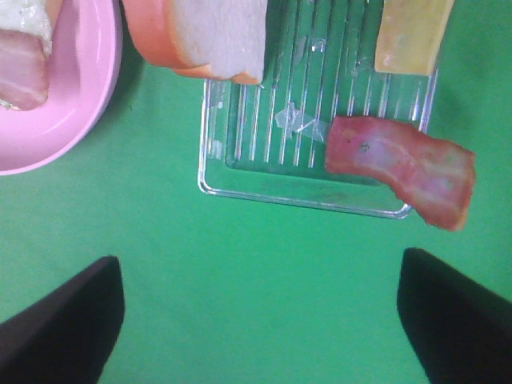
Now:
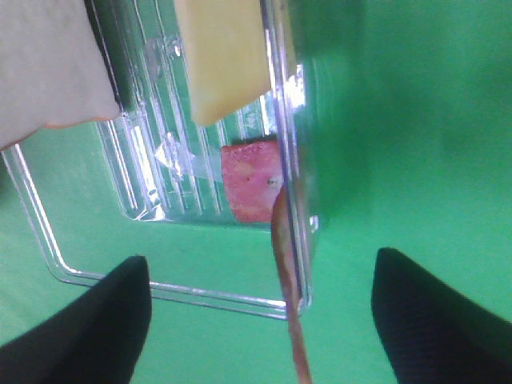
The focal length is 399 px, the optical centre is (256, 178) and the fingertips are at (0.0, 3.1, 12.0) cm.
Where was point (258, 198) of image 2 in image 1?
[349, 155]
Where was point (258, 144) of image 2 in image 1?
[365, 117]
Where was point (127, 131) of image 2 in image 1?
[256, 97]
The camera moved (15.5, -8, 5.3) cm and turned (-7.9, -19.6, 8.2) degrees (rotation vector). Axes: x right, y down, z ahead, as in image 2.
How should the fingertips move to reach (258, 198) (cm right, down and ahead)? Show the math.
Match in image 1: (349, 155)
Lens distortion: small
With the camera's turn undone = (349, 155) rotated by (7.9, 19.6, -8.2) degrees = (506, 64)
Parallax in x = 506 − 258 = 248 px
Pixels from centre = 506 − 256 = 250 px
Depth = (focal length × move right − pixels from centre × move ahead) / parallax = (399 × 15.5 − 250 × 5.3) / 248 = (6184.5 − 1325) / 248 = 4859.5 / 248 = 19.6 cm
Right of the camera = (x − centre x) × depth / focal length = (258 − 256) × 19.6 / 399 = 0.1 cm
Down from the camera = (y − centre y) × depth / focal length = (198 − 178) × 19.6 / 399 = 1.0 cm
Offset = (right, down, depth) − fingertips = (0.1, 1.0, 19.6) − (0.0, 3.1, 12.0) = (0.1, -2.1, 7.6) cm
Would closing now pinch that exact spot? no
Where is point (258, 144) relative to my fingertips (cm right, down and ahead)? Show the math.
Match in image 1: (365, 117)
Lens distortion: small
With the camera's turn undone = (365, 117) rotated by (7.9, 19.6, -8.2) degrees = (524, 13)
Parallax in x = 524 − 258 = 266 px
Pixels from centre = 524 − 256 = 268 px
Depth = (focal length × move right − pixels from centre × move ahead) / parallax = (399 × 15.5 − 268 × 5.3) / 266 = (6184.5 − 1420.4) / 266 = 4764.1 / 266 = 17.9 cm
Right of the camera = (x − centre x) × depth / focal length = (258 − 256) × 17.9 / 399 = 0.1 cm
Down from the camera = (y − centre y) × depth / focal length = (144 − 178) × 17.9 / 399 = -1.5 cm
Offset = (right, down, depth) − fingertips = (0.1, -1.5, 17.9) − (0.0, 3.1, 12.0) = (0.1, -4.6, 5.9) cm
Would closing now pinch that exact spot? no
